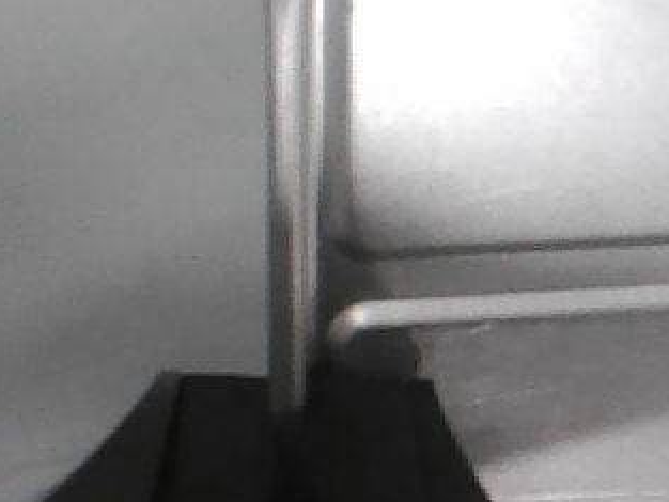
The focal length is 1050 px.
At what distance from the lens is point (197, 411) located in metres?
0.11

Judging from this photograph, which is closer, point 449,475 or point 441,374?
point 449,475

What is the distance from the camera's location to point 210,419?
4.19 inches

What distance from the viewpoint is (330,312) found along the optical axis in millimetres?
125

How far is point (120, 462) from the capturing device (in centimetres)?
9.5

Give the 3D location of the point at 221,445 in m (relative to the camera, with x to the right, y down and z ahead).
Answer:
(-0.011, 0.019, 0.102)

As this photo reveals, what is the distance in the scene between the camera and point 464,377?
13.6 centimetres

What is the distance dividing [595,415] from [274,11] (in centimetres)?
6.8

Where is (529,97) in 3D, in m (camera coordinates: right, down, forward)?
(0.023, -0.019, 0.128)

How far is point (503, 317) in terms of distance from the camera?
5.21 inches

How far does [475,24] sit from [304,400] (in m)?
0.05

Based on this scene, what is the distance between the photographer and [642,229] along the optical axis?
13.4 cm

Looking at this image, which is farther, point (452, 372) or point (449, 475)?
point (452, 372)

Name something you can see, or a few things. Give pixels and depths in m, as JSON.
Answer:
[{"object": "silver tray", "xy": [635, 80], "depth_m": 0.129}]

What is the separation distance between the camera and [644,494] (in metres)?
0.15

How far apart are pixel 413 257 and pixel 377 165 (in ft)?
0.04
